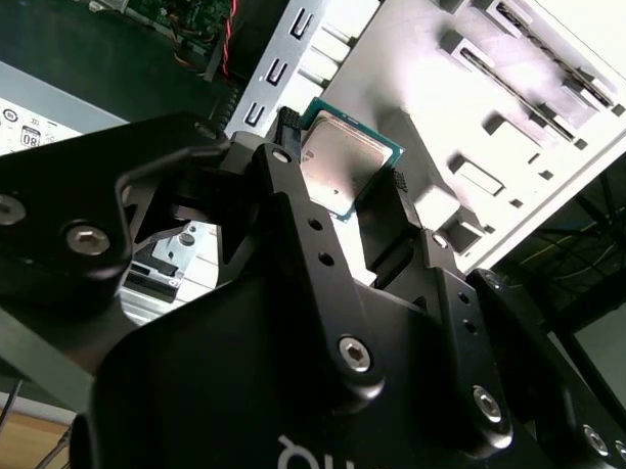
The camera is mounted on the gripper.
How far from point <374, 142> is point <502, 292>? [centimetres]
6.6 centimeters.

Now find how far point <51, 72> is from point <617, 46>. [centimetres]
41.5 centimeters.

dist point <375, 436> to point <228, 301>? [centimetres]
3.4 centimeters.

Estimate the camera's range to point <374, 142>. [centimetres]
14.7 centimeters.

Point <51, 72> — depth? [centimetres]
20.2 centimeters.

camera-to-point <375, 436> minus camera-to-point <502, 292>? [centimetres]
-5.8 centimeters.

